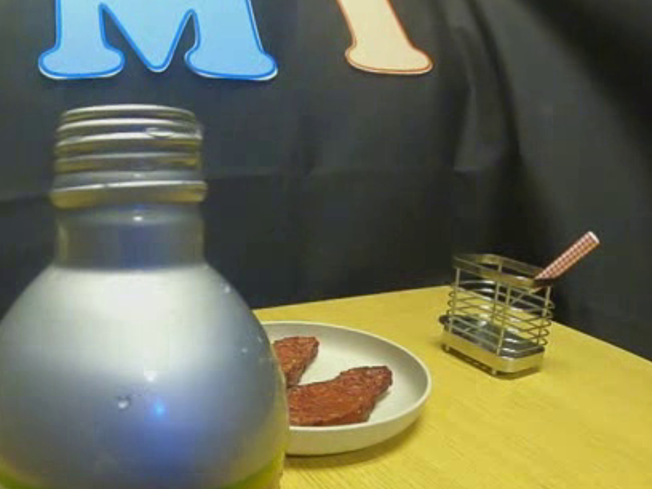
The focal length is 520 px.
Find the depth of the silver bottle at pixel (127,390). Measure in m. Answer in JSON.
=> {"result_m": 0.071}
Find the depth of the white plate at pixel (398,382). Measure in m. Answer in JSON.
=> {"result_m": 0.398}
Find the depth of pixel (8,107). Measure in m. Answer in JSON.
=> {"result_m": 0.493}
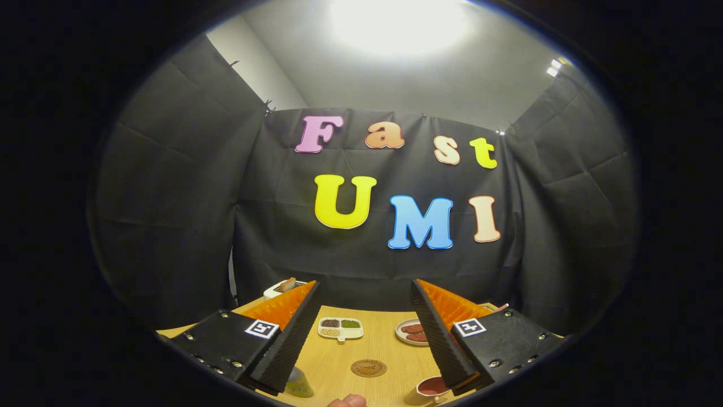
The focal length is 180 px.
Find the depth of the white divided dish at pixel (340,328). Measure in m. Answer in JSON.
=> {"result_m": 0.512}
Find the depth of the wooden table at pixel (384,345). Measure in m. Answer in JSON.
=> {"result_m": 0.427}
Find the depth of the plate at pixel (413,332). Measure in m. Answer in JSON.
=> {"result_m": 0.478}
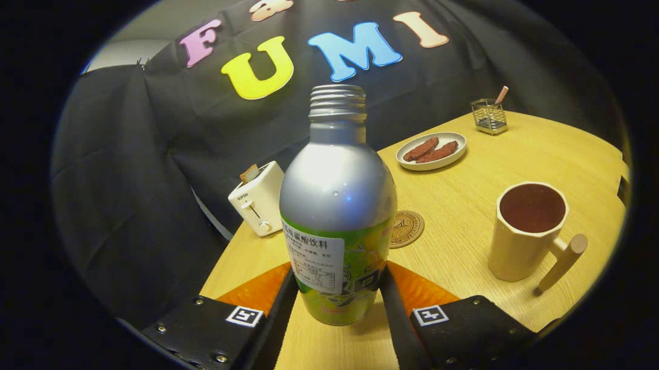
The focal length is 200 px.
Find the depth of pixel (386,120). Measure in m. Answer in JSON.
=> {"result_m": 0.722}
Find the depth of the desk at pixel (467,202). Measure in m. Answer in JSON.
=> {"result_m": 0.297}
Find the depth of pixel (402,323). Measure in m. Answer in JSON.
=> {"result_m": 0.067}
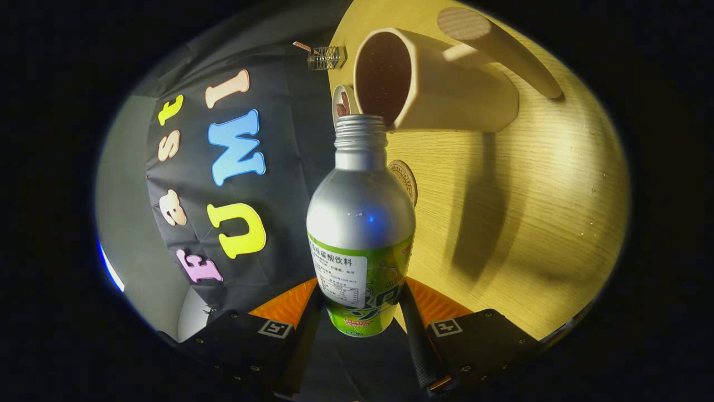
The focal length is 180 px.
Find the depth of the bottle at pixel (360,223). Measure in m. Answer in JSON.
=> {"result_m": 0.081}
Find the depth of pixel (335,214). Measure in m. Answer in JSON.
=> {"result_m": 0.083}
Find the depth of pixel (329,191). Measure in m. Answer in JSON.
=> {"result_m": 0.088}
